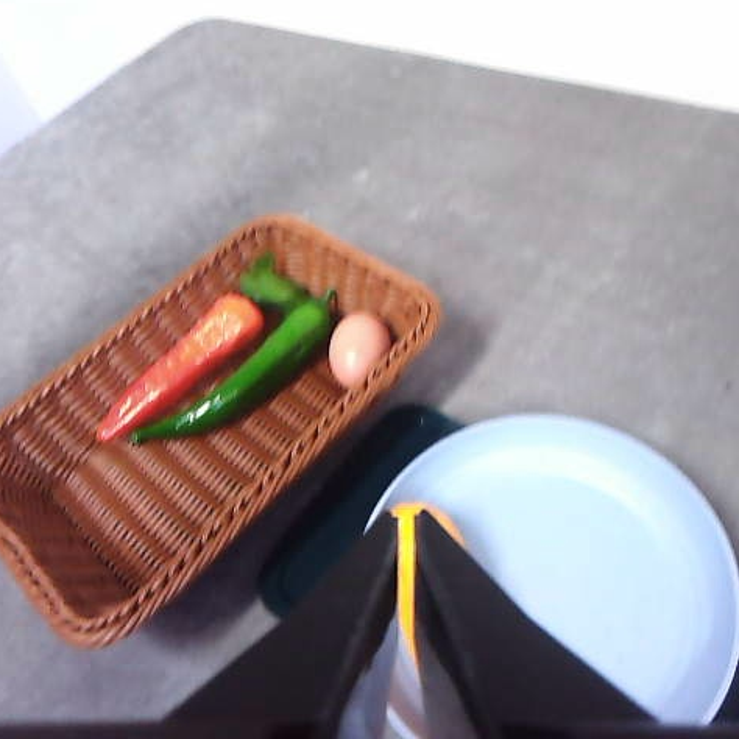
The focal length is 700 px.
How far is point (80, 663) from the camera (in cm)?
41.4
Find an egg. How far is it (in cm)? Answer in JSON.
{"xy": [359, 348], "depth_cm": 45.9}
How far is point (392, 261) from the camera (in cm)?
59.3
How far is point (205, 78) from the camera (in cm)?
85.7
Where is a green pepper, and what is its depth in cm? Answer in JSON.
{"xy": [242, 371], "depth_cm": 47.5}
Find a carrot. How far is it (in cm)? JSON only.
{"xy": [183, 365], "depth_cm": 49.0}
